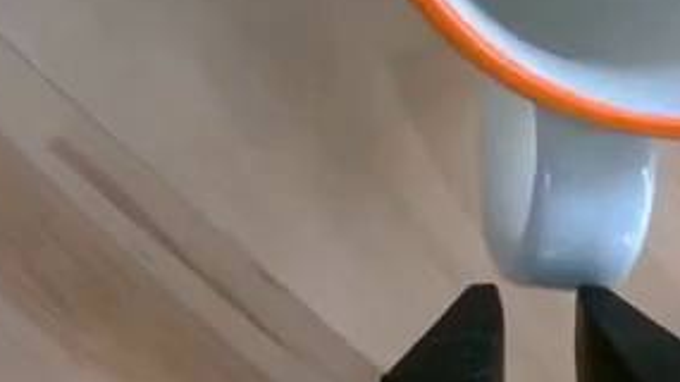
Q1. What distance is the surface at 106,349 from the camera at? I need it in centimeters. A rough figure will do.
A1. 26 cm

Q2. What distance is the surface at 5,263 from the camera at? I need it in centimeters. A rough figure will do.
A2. 25 cm

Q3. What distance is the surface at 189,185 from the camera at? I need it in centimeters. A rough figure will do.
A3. 20 cm

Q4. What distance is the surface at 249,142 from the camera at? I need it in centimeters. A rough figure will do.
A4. 19 cm

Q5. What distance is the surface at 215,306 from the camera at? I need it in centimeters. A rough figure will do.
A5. 25 cm

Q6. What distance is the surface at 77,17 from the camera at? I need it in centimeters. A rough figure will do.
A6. 19 cm

